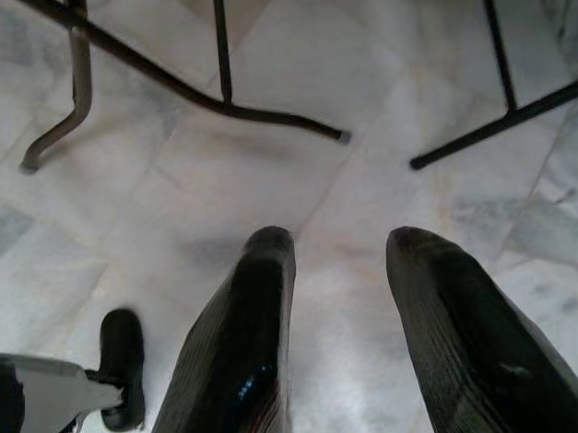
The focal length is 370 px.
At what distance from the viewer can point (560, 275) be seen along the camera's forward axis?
0.648 meters

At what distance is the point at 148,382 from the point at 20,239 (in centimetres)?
36.5

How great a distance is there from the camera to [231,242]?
67.8cm

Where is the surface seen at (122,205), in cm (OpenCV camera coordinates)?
(-31.5, -2.0, 70.2)

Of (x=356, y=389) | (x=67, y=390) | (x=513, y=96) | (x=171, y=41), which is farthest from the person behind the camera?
(x=171, y=41)

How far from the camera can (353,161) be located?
2.323 ft

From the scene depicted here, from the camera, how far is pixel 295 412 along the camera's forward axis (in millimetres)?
614

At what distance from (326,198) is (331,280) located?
5.94 inches

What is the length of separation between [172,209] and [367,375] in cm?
45.4

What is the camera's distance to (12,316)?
66.6cm

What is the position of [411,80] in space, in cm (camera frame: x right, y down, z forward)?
(25.6, -28.3, 77.0)

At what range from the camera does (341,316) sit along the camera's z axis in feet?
2.117

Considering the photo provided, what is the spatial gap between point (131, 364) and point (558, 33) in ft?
3.625

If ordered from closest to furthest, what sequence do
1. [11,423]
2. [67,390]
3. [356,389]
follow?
[11,423] < [67,390] < [356,389]

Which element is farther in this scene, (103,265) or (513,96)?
(103,265)

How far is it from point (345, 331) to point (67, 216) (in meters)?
0.557

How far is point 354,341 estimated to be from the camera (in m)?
0.635

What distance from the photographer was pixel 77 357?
0.642 m

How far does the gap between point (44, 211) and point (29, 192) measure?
5.4 cm

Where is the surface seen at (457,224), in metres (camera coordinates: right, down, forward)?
(0.308, 0.015, 0.674)

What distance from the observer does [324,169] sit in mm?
707

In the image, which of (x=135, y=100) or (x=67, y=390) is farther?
(x=135, y=100)
